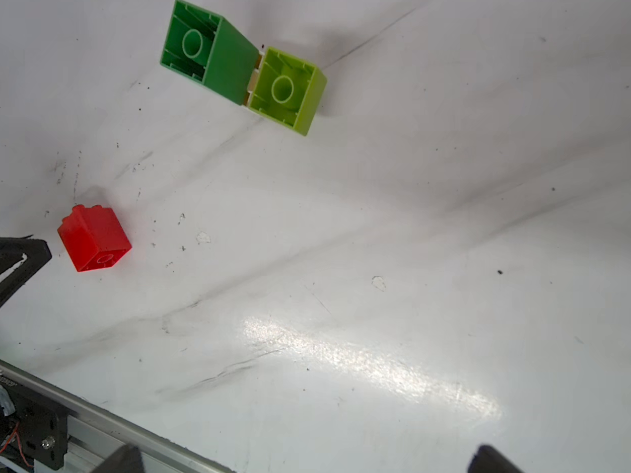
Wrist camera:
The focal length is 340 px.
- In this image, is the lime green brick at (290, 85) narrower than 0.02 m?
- No
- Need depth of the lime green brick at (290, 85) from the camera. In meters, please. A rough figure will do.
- 0.19 m
